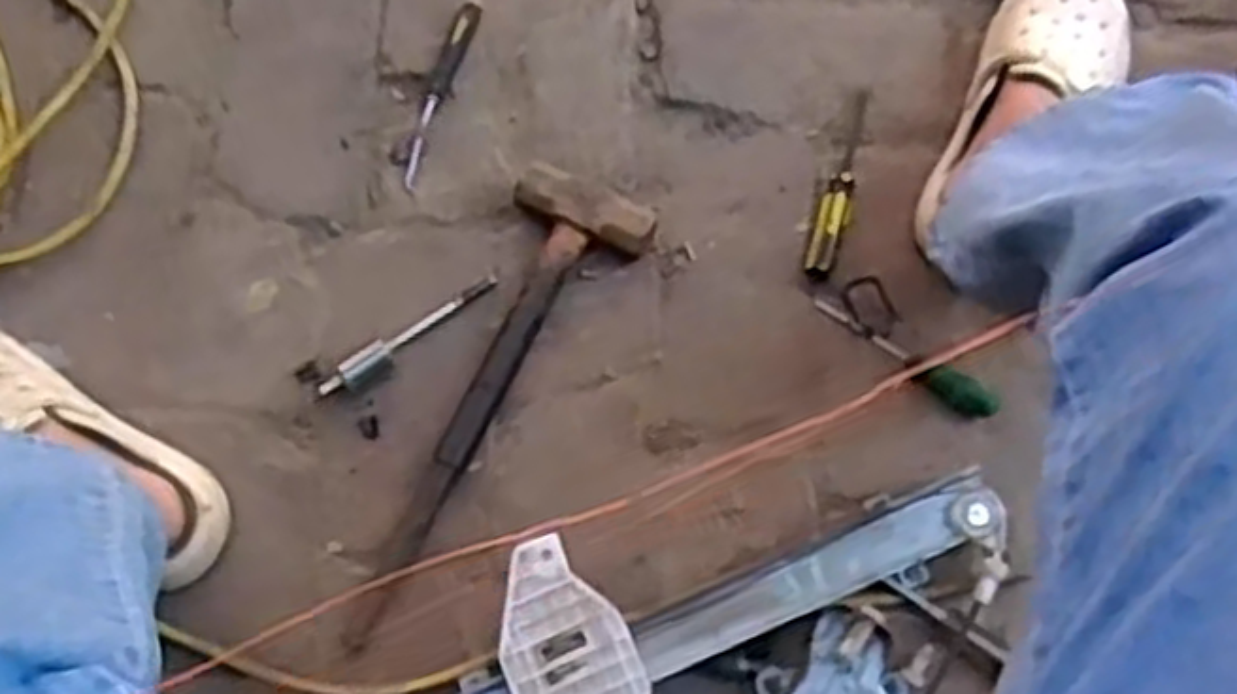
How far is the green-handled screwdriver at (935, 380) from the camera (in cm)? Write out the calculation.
Opposite edges: (813, 304), (1000, 402)
Physical size across the line of sight ≈ 15.2 cm
Size in the image = sqrt((1000 - 813)^2 + (402 - 304)^2) = 211 px
Focal length ≈ 1320 px
Distance from the camera = focal length * physical size / size in the image = 1320 * 15.2 / 211 = 95.1 cm
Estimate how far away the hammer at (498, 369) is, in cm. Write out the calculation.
Opposite edges: (649, 209), (342, 642)
Physical size across the line of sight ≈ 37.2 cm
Size in the image = sqrt((649 - 342)^2 + (642 - 209)^2) = 531 px
Distance from the camera = focal length * physical size / size in the image = 1320 * 37.2 / 531 = 92.5 cm
